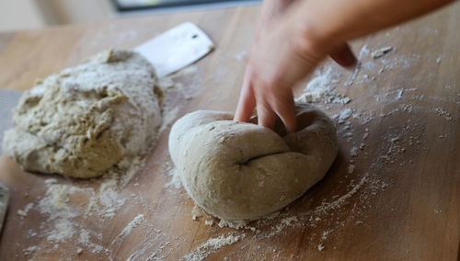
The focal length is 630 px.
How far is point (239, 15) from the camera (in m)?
1.25
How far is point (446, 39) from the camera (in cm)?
101.4
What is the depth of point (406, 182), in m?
0.86
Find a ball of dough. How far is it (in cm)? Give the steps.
Position in the image: (250, 161)
Endpoints: (177, 166), (337, 152)
Size in pixels = √((337 − 177)² + (166 − 152)²) = 161 px
Real size ≈ 22.0 cm
Depth = focal length × real size / size in pixels = 630 × 22.0 / 161 = 86.1 cm
